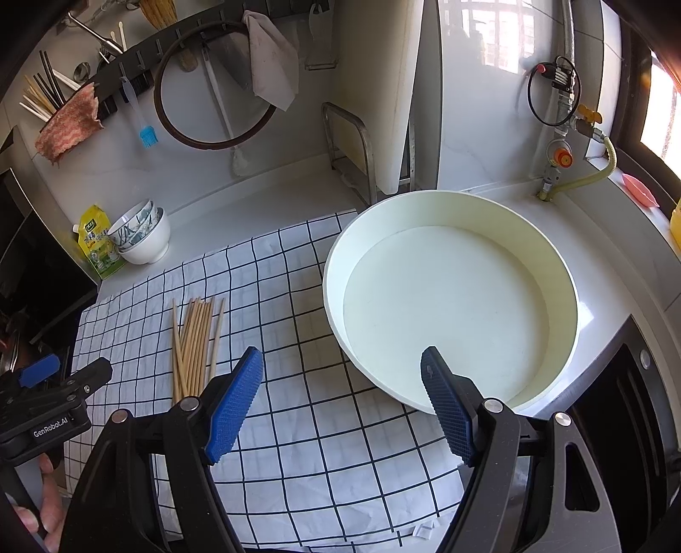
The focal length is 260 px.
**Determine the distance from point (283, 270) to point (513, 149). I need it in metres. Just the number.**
0.451

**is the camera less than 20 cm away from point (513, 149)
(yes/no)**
No

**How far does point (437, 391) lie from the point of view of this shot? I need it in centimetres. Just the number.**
9.2

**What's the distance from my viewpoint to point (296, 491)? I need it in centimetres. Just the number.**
20.4

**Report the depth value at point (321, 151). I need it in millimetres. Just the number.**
517

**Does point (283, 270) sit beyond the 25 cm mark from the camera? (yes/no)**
Yes

